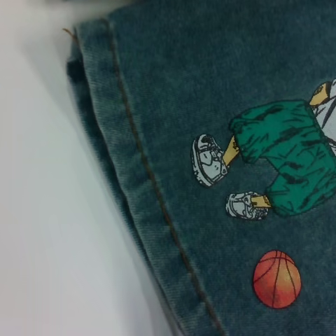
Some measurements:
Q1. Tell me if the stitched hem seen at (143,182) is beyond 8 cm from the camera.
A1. yes

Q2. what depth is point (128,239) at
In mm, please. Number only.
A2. 201

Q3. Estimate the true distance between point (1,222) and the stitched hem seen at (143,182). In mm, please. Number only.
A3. 66

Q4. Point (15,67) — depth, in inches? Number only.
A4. 7.5

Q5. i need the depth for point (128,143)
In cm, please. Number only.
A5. 20.6

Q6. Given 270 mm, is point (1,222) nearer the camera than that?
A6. yes

